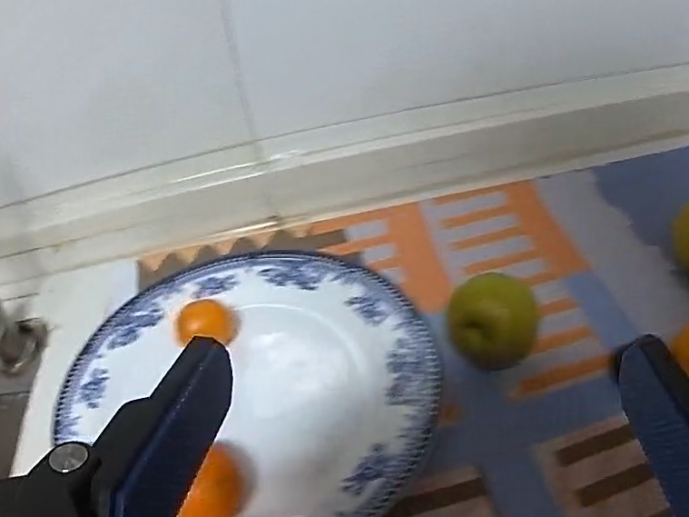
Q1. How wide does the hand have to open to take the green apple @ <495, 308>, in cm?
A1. ~4.5 cm.

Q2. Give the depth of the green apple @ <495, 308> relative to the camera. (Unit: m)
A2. ~0.263 m.

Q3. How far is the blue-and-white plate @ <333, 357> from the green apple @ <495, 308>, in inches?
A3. ~3.7 in.

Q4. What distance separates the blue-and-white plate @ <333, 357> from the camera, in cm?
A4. ~28.9 cm.

